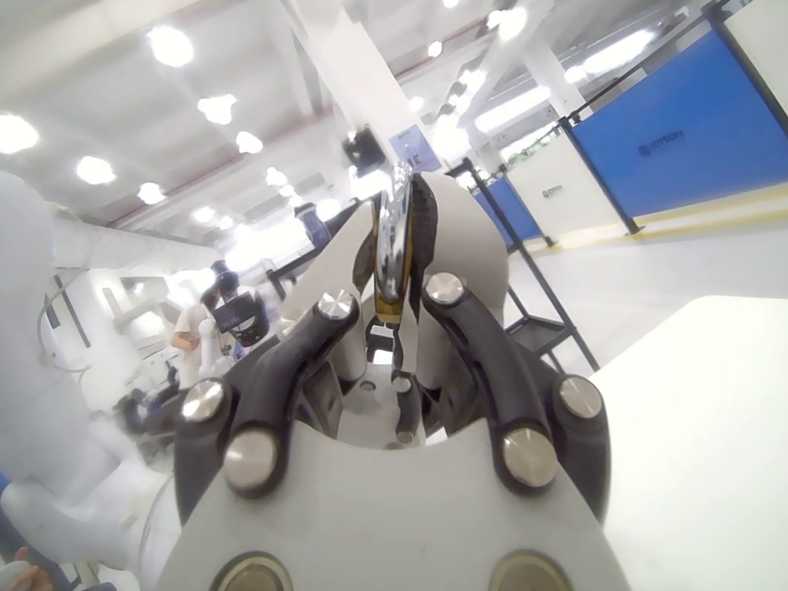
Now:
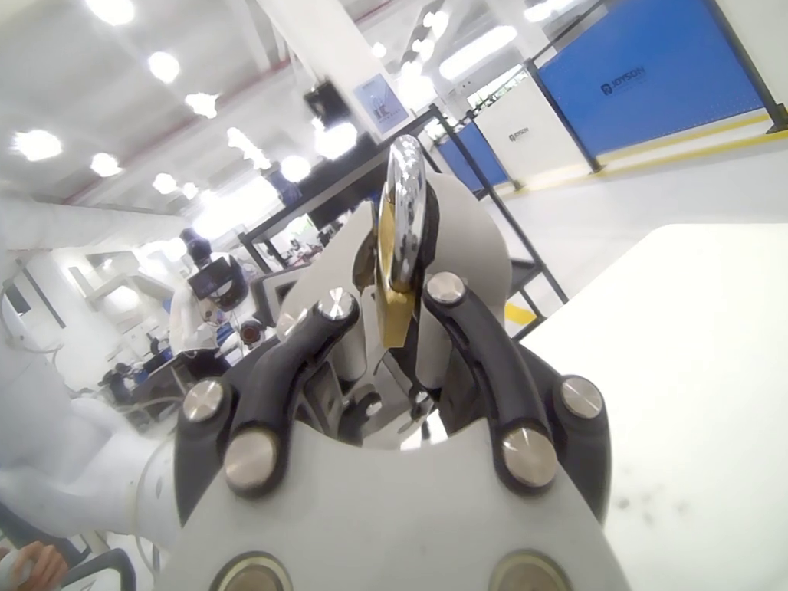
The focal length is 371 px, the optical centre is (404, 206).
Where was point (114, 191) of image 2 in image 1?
[155, 218]
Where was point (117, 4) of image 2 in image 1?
[179, 48]
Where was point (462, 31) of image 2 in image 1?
[499, 89]
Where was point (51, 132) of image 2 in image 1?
[105, 160]
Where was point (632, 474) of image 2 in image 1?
[656, 566]
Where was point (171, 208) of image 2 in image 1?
[206, 240]
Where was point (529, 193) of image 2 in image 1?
[561, 251]
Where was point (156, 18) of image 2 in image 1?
[213, 64]
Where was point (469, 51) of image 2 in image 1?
[504, 107]
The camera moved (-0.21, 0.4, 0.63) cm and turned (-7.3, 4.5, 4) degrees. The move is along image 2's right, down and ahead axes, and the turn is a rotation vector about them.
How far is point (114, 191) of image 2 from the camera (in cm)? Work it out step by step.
In image 1: (155, 218)
Lens distortion: too large to triangulate
Depth by eye ≈ 537.2 cm
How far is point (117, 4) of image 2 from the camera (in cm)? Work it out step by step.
In image 1: (179, 48)
Lens distortion: too large to triangulate
Depth by eye ≈ 320.6 cm
